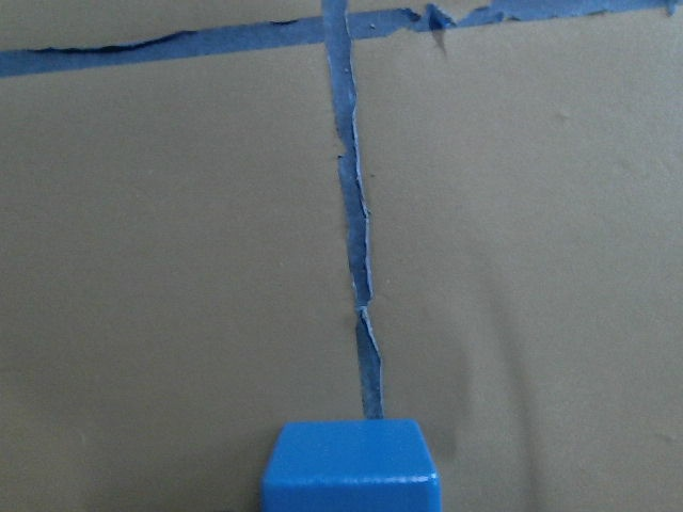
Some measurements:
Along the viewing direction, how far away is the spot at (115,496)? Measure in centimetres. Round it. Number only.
19

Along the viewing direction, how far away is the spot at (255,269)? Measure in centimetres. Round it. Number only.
19

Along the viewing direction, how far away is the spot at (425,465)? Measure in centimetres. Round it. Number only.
14

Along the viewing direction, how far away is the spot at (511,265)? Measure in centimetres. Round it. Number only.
18

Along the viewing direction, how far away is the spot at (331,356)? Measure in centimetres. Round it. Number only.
19

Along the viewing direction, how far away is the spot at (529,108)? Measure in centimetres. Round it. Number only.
18

